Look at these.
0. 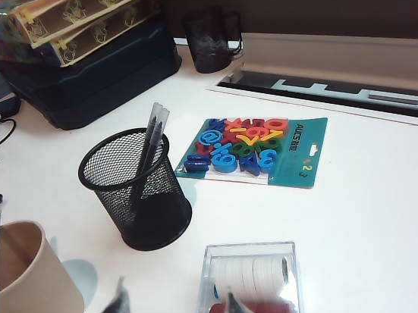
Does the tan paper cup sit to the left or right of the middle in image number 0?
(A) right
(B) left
B
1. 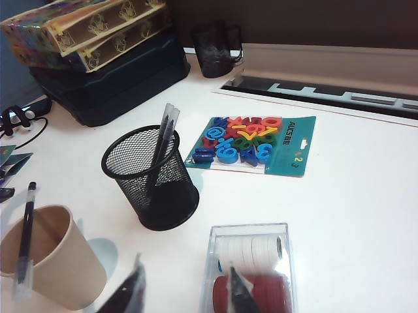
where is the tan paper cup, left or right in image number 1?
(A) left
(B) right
A
